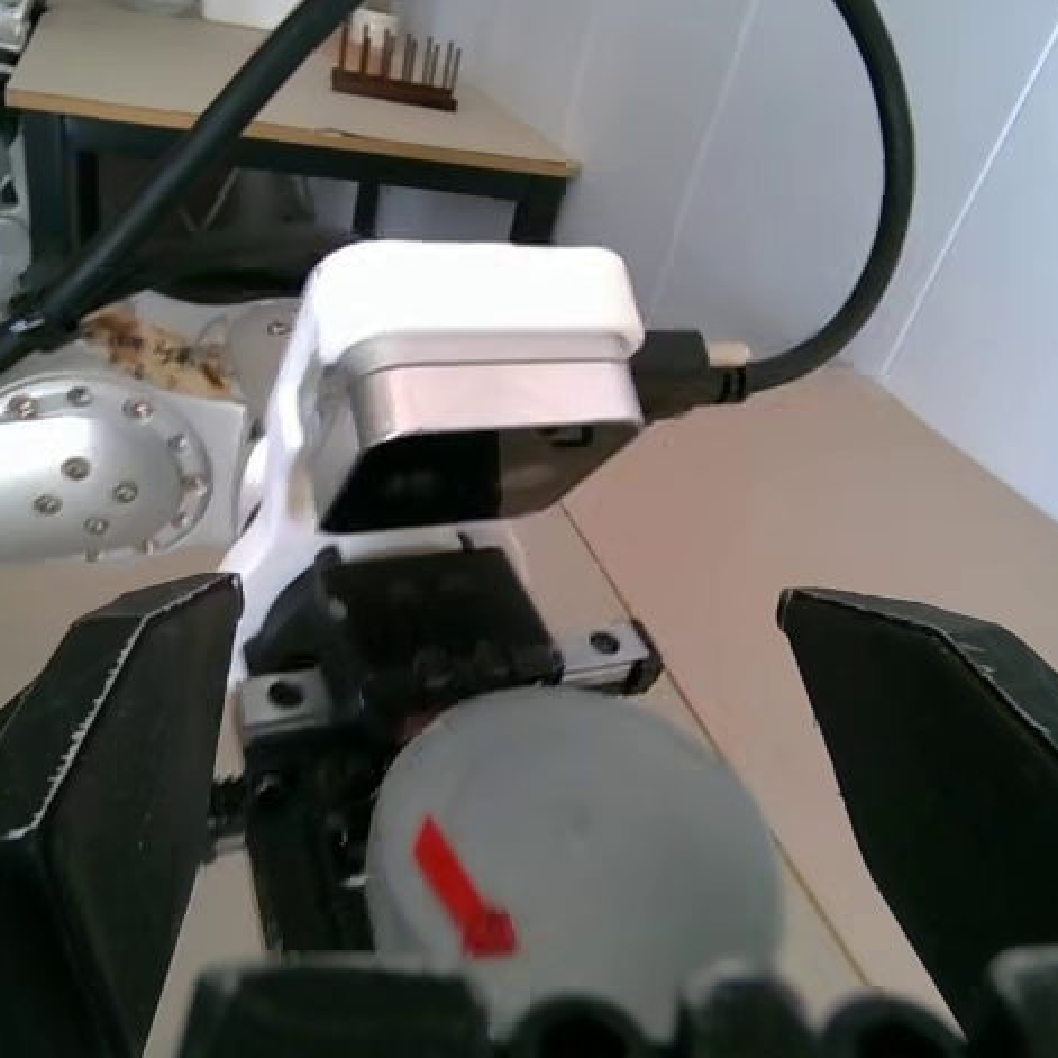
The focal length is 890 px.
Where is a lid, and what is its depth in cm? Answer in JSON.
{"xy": [558, 845], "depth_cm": 10.0}
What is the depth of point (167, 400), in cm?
19.6
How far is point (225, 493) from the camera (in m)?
0.210
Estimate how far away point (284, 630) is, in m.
0.158
